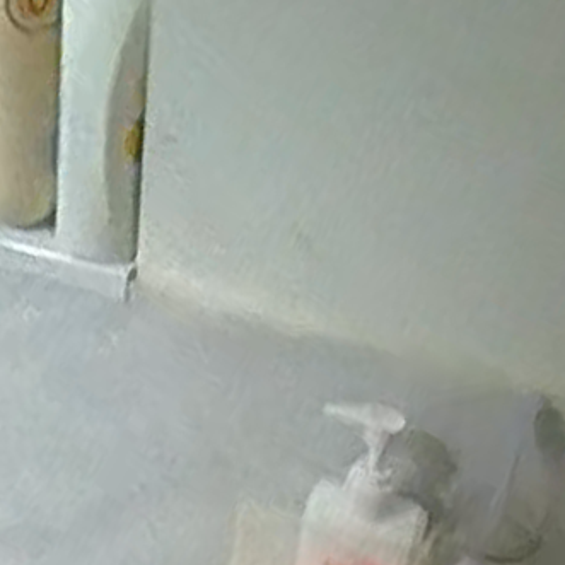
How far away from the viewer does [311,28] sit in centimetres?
59.0

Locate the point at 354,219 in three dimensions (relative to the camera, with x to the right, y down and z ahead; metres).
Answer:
(0.036, -0.032, 0.658)

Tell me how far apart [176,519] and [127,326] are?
131 millimetres

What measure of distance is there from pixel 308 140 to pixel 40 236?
179 mm

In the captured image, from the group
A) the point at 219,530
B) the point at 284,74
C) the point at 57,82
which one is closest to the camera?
the point at 284,74

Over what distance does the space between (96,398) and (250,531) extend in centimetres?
11.8

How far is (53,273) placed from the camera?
0.738 metres

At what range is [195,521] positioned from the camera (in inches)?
31.10

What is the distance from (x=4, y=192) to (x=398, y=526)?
28.0 centimetres

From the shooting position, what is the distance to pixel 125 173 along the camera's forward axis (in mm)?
694

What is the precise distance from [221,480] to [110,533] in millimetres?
95

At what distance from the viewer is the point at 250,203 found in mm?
684

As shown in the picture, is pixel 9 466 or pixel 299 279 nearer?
pixel 299 279

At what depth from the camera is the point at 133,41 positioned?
0.669 metres

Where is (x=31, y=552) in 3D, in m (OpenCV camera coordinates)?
(-0.157, 0.169, 0.843)

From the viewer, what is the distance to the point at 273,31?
60.9 cm

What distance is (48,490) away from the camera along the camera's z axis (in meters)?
0.822

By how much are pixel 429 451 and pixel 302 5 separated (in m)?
0.261

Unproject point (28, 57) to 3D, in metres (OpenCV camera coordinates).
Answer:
(-0.132, -0.117, 0.687)

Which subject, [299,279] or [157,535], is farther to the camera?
[157,535]

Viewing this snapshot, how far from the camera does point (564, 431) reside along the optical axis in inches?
27.15

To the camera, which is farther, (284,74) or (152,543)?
(152,543)

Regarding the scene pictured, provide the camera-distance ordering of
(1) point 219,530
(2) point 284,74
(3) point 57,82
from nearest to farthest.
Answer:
1. (2) point 284,74
2. (3) point 57,82
3. (1) point 219,530
